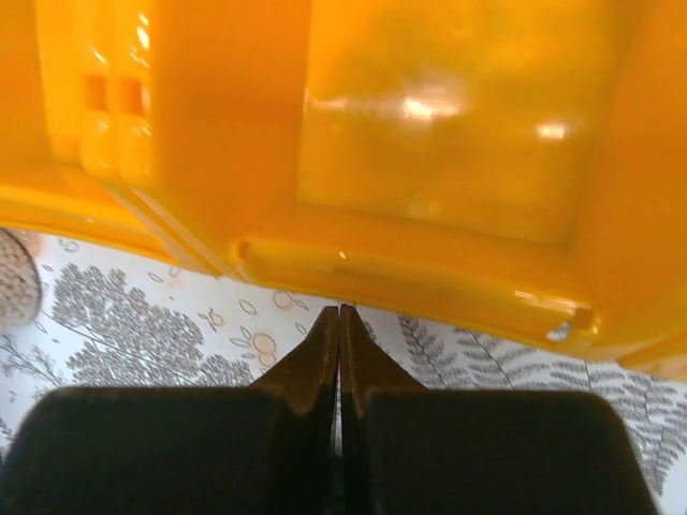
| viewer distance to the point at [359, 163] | 5.9 inches |
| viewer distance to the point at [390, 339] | 6.7 inches |
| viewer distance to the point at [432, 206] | 5.8 inches |
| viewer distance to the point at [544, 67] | 5.0 inches |
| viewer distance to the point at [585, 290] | 4.3 inches |
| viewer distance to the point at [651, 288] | 3.5 inches |
